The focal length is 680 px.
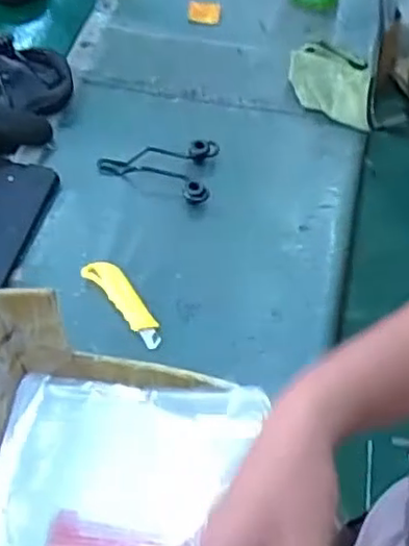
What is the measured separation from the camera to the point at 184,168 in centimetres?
104.8

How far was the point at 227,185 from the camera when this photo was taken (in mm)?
1021

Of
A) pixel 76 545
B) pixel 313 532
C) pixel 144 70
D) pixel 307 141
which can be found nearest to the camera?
pixel 313 532

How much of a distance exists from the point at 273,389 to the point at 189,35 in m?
0.710

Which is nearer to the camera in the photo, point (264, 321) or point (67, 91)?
point (264, 321)

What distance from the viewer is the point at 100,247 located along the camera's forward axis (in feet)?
3.245

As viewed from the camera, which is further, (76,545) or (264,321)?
(264,321)

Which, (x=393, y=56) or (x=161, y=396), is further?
(x=393, y=56)

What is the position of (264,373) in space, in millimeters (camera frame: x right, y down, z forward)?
(78, 129, 873)

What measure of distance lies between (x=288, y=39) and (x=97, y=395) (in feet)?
2.358

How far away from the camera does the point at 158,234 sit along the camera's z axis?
0.991 m

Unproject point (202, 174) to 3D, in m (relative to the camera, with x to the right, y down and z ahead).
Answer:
(-0.003, -0.148, 1.026)

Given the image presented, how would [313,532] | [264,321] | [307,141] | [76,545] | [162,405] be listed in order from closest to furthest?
1. [313,532]
2. [76,545]
3. [162,405]
4. [264,321]
5. [307,141]

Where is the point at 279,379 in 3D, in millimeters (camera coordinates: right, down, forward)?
(95, 136, 865)

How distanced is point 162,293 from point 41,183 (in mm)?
271

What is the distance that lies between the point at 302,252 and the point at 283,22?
0.482 m

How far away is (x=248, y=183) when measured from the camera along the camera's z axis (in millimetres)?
1025

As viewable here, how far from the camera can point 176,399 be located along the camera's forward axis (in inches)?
30.25

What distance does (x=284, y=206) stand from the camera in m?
1.009

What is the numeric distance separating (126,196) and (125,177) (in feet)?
0.118

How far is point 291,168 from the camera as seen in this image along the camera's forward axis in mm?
1046

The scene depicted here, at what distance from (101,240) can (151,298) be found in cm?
13.0

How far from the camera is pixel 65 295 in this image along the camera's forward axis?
3.017 ft
